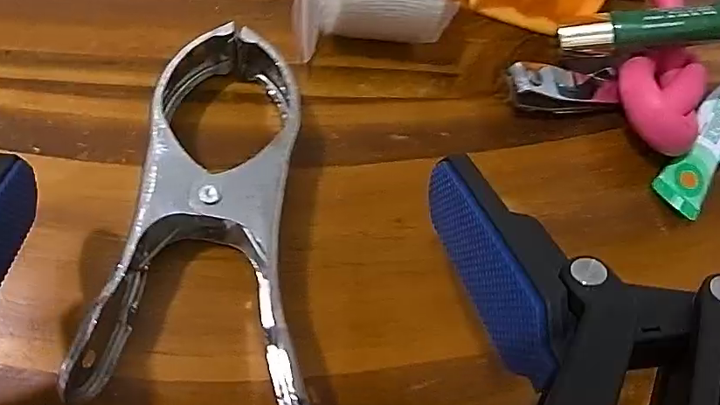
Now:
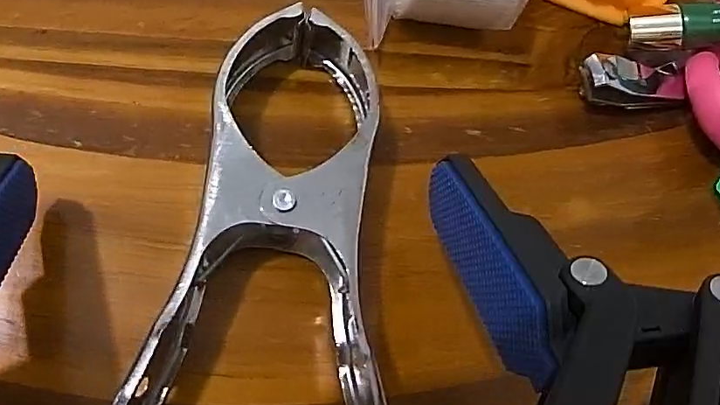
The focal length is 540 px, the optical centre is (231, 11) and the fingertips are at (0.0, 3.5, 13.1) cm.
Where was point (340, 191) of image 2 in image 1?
[259, 188]
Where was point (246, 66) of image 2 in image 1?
[186, 79]
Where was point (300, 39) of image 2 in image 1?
[235, 55]
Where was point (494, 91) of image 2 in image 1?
[421, 99]
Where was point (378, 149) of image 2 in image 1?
[300, 152]
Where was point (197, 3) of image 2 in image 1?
[146, 24]
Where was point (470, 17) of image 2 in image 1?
[396, 32]
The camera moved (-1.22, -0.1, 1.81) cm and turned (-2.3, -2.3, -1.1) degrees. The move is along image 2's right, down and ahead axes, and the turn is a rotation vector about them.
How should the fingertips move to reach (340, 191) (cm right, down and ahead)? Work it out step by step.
Match in image 1: (259, 188)
Lens distortion: too large to triangulate
Estimated depth ≈ 11.1 cm
Right of the camera ≈ 2.4 cm
Down from the camera ≈ 3.9 cm
Offset = (right, down, depth) − fingertips = (2.4, 3.9, 11.1) − (0.0, 3.5, 13.1) = (2.4, 0.4, -2.0) cm
If I closed now, would that point be between the fingertips? maybe
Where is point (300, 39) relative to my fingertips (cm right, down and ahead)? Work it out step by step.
Match in image 1: (235, 55)
Lens distortion: small
Corrected for the turn = (235, 55) rotated by (2.3, 2.3, 1.1) degrees = (256, 34)
Parallax in x = 256 − 300 = -44 px
Pixels from centre = 256 − 231 = 25 px
Depth = (focal length × move right − pixels from centre × move ahead) / parallax = (540 × (-1.22) − 25 × 1.81) / (-44) = (-658.8 − 45.25) / (-44) = -704.05 / (-44) = 16.0 cm
Right of the camera = (x − centre x) × depth / focal length = (300 − 231) × 16.0 / 540 = 2.0 cm
Down from the camera = (y − centre y) × depth / focal length = (39 − 11) × 16.0 / 540 = 0.8 cm
Offset = (right, down, depth) − fingertips = (2.0, 0.8, 16.0) − (0.0, 3.5, 13.1) = (2.0, -2.7, 2.9) cm
If I closed now, would that point be between the fingertips? no
